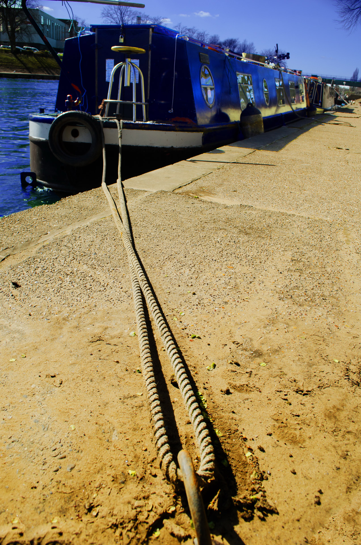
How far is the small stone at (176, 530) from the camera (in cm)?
119.9
